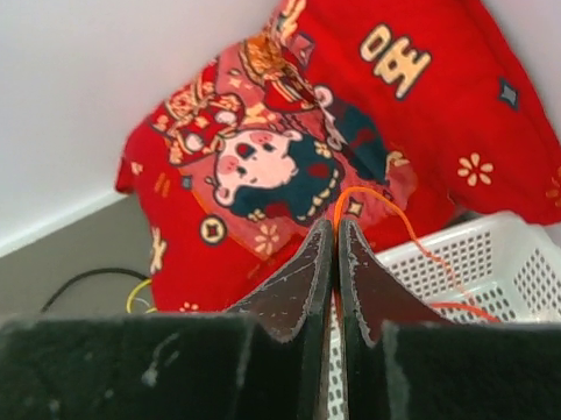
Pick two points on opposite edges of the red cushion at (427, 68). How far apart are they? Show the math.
True size ≈ 16.4 cm
Opposite edges: (365, 109), (495, 24)
Size in pixels = √((495 - 365)² + (109 - 24)²) = 155 px
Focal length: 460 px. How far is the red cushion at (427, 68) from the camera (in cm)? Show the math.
Distance from the camera = focal length · true size / size in pixels = 460 · 16.4 / 155 = 48.7 cm
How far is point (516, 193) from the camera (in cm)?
48.4
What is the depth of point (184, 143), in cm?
59.6
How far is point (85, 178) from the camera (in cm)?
74.0
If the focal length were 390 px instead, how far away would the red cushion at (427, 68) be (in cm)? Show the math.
Distance from the camera = focal length · true size / size in pixels = 390 · 16.4 / 155 = 41.3 cm
